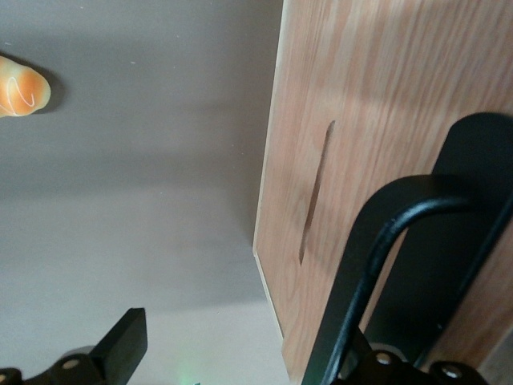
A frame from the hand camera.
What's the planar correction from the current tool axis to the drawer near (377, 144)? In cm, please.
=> right by 7.2 centimetres and up by 7.9 centimetres
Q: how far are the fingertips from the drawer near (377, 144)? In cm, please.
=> 10.7 centimetres
